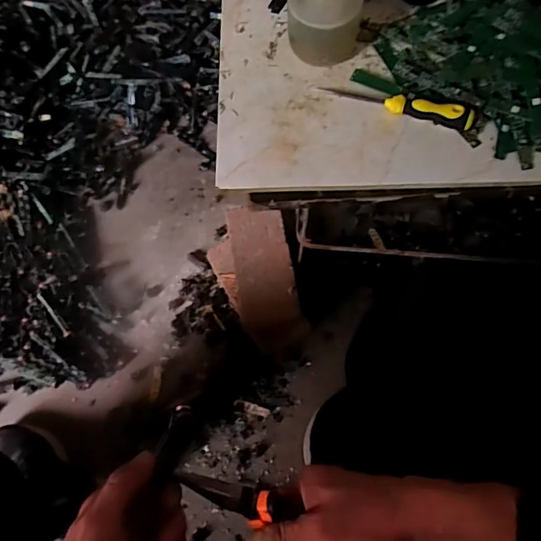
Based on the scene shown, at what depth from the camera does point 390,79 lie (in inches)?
19.46

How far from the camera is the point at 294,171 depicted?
45.2 centimetres

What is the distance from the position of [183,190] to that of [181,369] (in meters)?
0.350

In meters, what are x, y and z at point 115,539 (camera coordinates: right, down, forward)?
(-0.094, 0.163, 0.289)

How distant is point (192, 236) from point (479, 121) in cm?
56.7

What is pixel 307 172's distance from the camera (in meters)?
0.452

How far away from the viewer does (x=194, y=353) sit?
81.4 cm

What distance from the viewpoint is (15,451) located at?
0.706m

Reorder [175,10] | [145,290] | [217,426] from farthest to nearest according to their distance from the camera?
1. [175,10]
2. [145,290]
3. [217,426]

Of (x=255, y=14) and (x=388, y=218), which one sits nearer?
(x=255, y=14)

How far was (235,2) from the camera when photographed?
0.525 metres

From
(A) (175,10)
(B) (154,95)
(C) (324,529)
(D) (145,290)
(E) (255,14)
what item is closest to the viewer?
(C) (324,529)

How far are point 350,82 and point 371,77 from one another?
0.022 meters

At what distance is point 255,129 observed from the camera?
47.2cm

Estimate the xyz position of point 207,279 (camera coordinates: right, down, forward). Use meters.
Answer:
(-0.114, 0.016, 0.866)

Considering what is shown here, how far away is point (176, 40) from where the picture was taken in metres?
1.023

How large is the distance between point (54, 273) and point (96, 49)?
1.512 feet

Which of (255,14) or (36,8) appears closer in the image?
(255,14)

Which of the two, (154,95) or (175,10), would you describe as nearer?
(154,95)

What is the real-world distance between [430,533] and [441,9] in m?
0.503

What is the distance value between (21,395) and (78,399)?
0.303ft

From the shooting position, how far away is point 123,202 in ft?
3.021

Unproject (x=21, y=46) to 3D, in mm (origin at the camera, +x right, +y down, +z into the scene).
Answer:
(-490, -442, 939)
